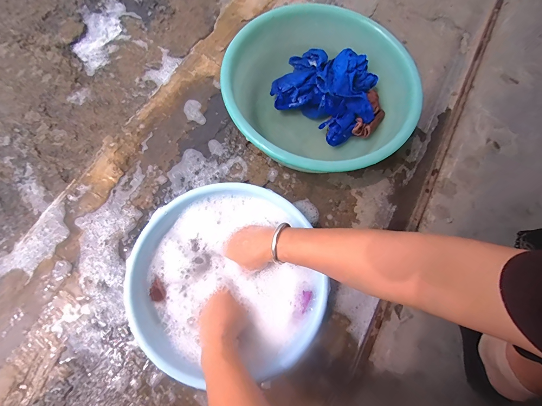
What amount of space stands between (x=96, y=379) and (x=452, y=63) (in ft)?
3.243

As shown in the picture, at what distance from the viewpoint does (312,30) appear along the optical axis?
23.00 inches

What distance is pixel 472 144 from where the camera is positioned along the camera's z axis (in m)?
0.636

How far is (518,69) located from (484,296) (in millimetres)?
783

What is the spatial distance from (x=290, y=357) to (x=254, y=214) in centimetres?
21.2

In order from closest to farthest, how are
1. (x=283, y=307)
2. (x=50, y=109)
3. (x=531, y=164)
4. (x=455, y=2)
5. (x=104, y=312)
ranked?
(x=283, y=307) → (x=104, y=312) → (x=50, y=109) → (x=531, y=164) → (x=455, y=2)

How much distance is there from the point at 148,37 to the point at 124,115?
220 mm

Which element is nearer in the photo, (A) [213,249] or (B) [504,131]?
(A) [213,249]

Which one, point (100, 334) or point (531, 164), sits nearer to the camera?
point (100, 334)

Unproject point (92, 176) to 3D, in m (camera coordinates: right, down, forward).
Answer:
(-0.337, -0.050, 0.530)

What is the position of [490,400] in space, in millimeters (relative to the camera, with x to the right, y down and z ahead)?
(371, 334, 473)

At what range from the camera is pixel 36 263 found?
480 millimetres

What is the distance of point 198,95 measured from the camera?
609 millimetres

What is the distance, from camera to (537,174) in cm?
64.0

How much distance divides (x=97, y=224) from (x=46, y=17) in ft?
1.835

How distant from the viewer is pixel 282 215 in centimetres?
45.1

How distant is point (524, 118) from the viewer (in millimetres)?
662

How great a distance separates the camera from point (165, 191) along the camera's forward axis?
54.3 centimetres

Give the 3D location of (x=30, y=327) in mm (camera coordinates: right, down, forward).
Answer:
(-388, 200, 451)

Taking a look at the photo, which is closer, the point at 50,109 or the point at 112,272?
the point at 112,272

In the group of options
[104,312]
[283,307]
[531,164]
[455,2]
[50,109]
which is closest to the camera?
[283,307]

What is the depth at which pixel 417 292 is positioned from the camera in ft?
0.931

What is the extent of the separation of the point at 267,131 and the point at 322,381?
46.8cm
